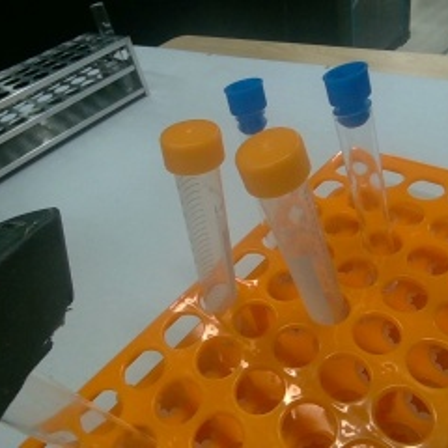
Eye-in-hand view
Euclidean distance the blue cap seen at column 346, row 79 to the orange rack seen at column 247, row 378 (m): 0.117
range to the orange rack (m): 0.158
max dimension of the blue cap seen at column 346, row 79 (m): 0.023
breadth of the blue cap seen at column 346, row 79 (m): 0.015
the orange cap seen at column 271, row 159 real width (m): 0.019
